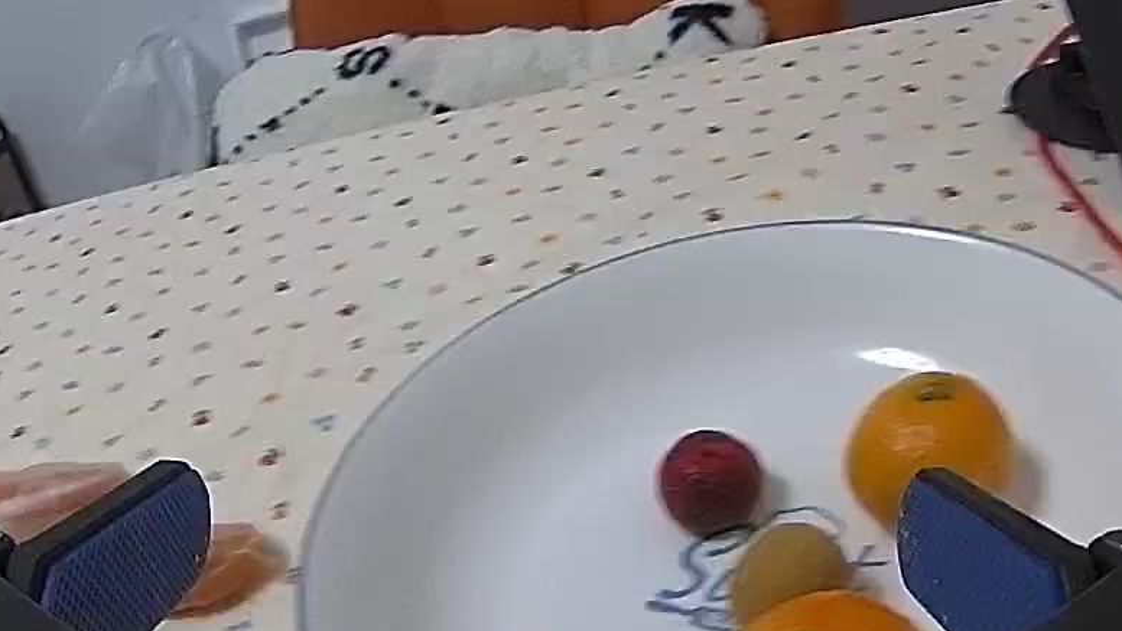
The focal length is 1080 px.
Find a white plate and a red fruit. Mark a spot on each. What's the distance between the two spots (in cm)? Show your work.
White plate: pixel (504, 599), depth ≈ 24.7 cm
Red fruit: pixel (714, 482), depth ≈ 24.7 cm
Gap across the image ≈ 5.7 cm
Depth gap = 24.7 - 24.7 = 0.0 cm
Straight-line distance = √(gap across the image² + depth gap²) = √(5.7² + 0.0²) = 5.7 cm
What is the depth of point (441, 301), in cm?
39.1
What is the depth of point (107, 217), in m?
0.551
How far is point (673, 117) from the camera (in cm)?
49.0
